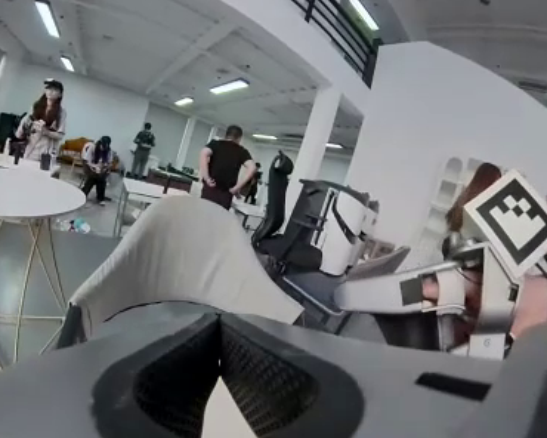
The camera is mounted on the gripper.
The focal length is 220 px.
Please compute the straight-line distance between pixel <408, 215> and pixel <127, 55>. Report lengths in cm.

544

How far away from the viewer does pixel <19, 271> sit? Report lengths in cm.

73

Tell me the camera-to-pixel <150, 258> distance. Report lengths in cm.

44

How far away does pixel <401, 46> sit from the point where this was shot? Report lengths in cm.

293

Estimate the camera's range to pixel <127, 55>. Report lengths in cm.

308

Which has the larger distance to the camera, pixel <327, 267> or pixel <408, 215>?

pixel <408, 215>

